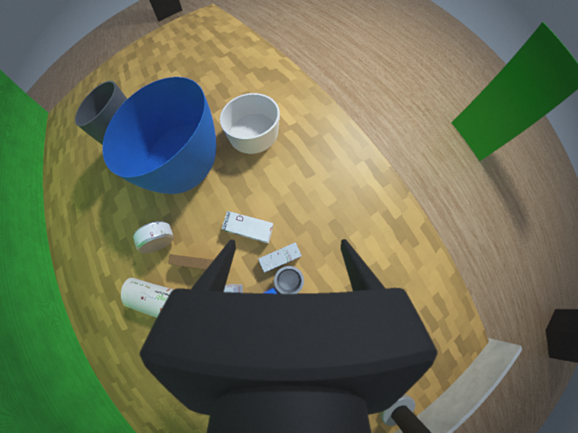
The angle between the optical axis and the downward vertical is 13°.
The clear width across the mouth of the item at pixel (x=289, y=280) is 45 millimeters.
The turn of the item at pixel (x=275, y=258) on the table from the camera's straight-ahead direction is 61°.
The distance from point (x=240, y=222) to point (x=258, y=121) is 261 millimeters.
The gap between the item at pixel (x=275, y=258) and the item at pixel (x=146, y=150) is 207 millimeters.
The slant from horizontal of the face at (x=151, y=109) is 84°.
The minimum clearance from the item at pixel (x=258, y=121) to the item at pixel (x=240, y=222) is 144 millimeters.
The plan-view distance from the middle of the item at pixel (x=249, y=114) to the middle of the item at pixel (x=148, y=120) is 190 millimeters.
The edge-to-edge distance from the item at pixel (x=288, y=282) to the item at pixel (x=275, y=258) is 7 millimeters.
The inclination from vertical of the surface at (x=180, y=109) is 11°.
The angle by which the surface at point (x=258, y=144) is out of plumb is 4°.
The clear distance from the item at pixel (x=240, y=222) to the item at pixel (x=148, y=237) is 107 millimeters.
